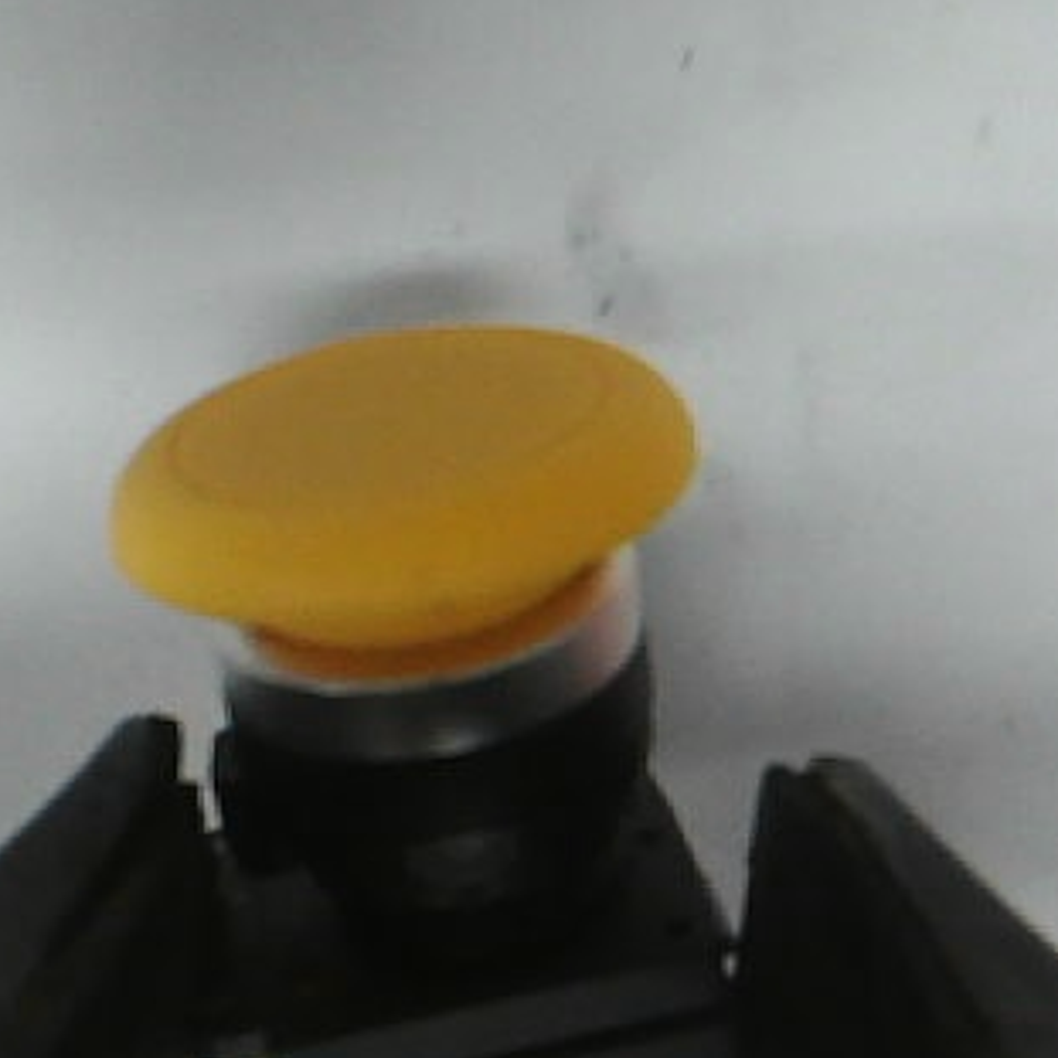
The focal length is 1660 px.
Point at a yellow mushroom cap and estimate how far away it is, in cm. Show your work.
Pixel: (379, 491)
Opposite edges: (114, 530), (693, 447)
Apparent span = sqrt((693 - 114)**2 + (530 - 447)**2) = 585 px
Actual span ~ 4.0 cm
Distance = focal length * actual span / apparent span = 1660 * 4.0 / 585 = 11.4 cm
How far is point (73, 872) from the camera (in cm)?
9.5
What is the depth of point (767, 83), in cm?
15.6
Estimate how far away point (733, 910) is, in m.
0.17
